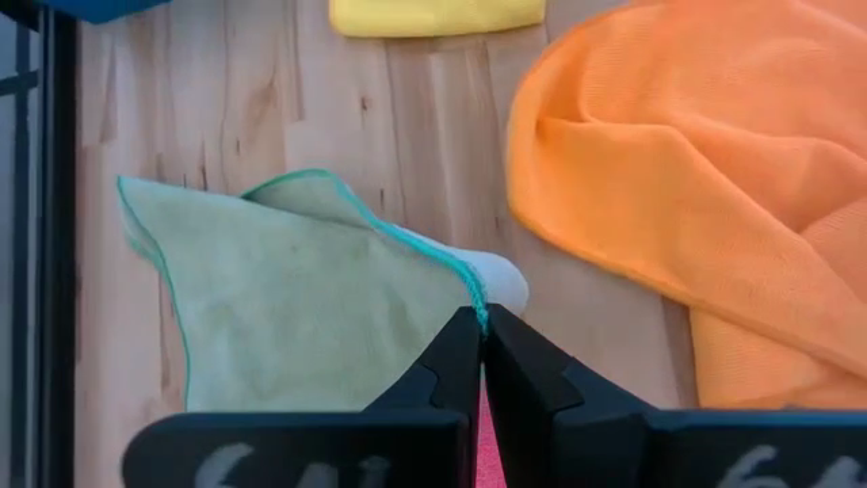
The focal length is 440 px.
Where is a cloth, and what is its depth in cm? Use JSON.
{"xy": [440, 25], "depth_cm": 32.2}
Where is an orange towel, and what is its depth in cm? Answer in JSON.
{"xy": [687, 126], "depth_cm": 27.3}
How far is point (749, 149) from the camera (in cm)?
26.3
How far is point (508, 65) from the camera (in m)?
0.321
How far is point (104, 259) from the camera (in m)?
0.395
